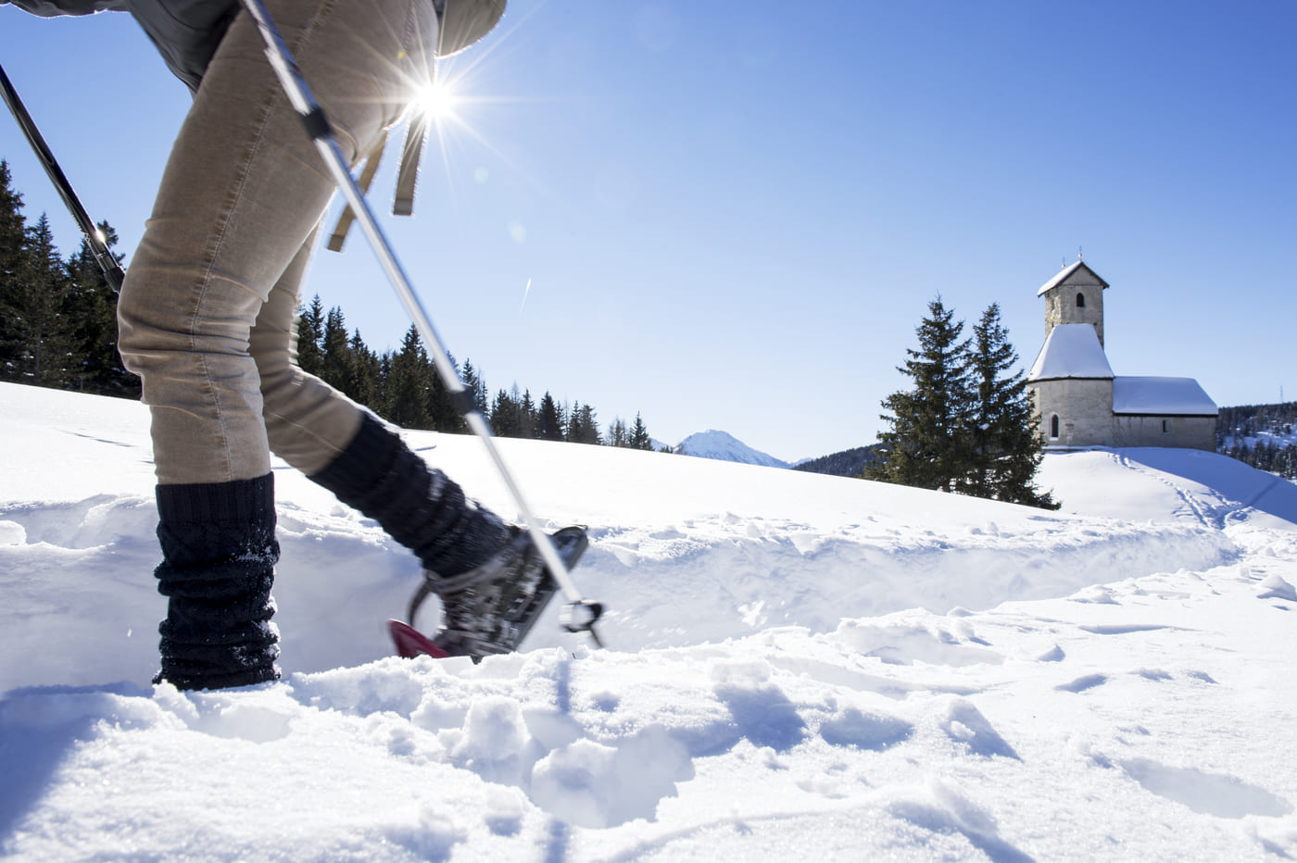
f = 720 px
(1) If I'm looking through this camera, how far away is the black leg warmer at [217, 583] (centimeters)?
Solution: 112.3
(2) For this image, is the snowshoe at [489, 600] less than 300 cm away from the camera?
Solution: Yep
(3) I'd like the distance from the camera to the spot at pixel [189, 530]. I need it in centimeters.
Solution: 112.4
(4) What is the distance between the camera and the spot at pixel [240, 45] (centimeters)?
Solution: 113.3
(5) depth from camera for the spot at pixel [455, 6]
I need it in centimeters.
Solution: 119.0
